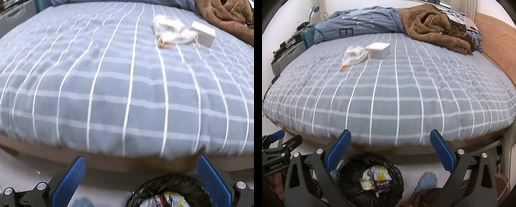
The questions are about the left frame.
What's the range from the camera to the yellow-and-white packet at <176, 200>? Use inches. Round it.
14 in
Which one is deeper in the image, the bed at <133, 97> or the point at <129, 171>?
The point at <129, 171>
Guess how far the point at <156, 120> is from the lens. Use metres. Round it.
0.17 m
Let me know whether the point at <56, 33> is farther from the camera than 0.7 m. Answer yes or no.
No
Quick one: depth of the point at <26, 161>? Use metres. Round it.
0.60 m
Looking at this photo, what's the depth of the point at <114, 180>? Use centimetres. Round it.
56 cm
